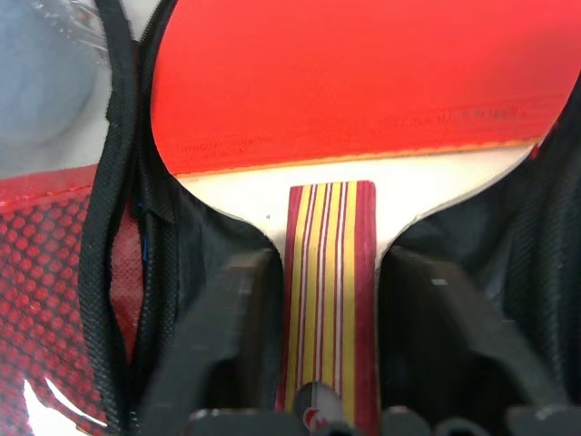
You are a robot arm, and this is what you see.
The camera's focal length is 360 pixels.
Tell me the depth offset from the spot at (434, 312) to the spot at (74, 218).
5.4 centimetres
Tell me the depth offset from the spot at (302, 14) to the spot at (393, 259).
-2.8 centimetres
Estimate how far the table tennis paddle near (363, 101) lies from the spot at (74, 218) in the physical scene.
10.4 centimetres
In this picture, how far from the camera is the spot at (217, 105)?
11.2 centimetres
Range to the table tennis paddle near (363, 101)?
10.5 centimetres
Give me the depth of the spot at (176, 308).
11.7 centimetres
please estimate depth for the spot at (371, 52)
10.2 centimetres
